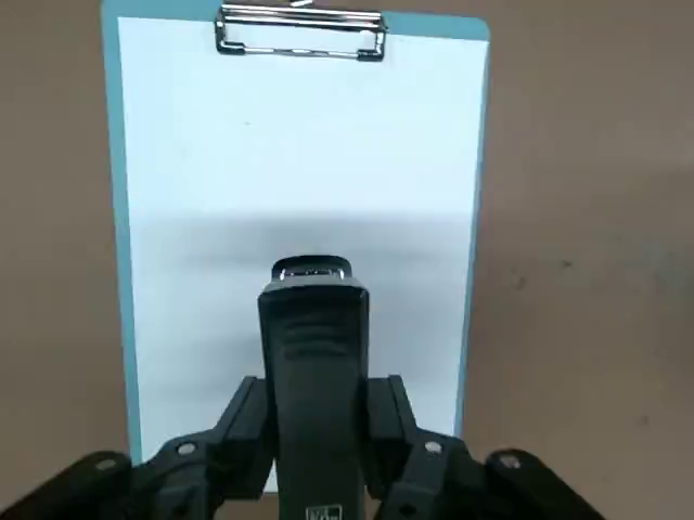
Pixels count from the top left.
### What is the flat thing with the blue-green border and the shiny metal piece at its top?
It is a clipboard.

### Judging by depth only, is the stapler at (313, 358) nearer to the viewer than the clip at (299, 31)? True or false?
True

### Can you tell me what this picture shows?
A black gripper holds a black object that looks like a stapler over a clipboard with blank white paper, all above a brown surface.

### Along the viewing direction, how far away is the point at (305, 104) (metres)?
0.245

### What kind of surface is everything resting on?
It is a plain brown surface with a few small dark marks.

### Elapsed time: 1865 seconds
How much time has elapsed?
1865 seconds have elapsed.

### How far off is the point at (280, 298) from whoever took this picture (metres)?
0.116

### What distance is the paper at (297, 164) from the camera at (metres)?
0.250

